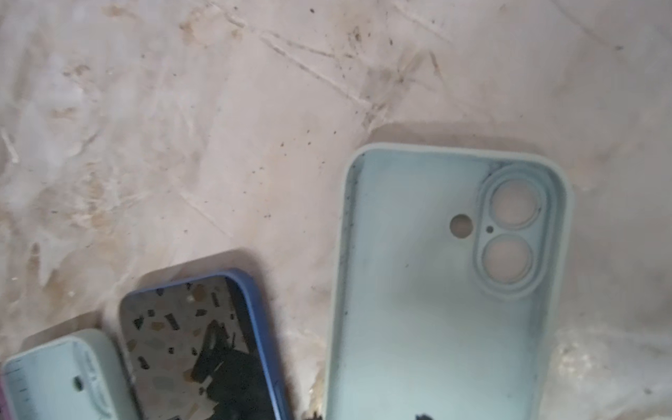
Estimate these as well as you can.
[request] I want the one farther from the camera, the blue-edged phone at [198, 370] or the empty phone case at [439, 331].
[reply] The blue-edged phone
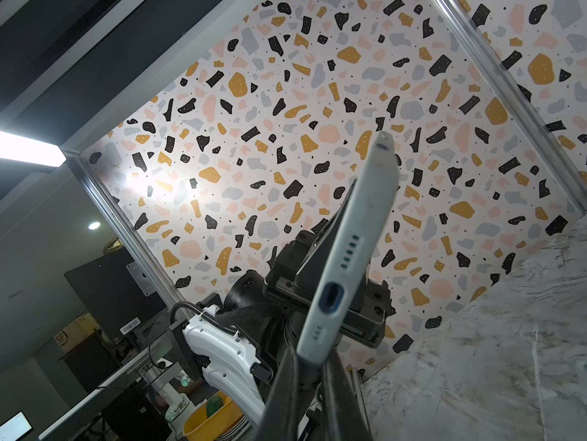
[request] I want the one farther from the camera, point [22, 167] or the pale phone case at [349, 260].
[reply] Point [22, 167]
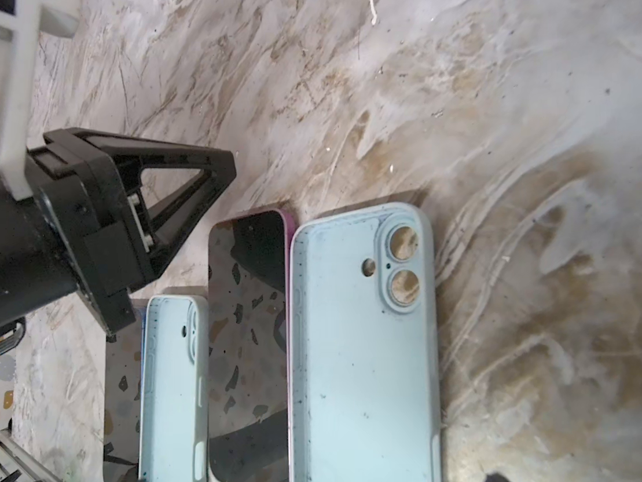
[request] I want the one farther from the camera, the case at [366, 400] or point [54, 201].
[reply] The case at [366, 400]
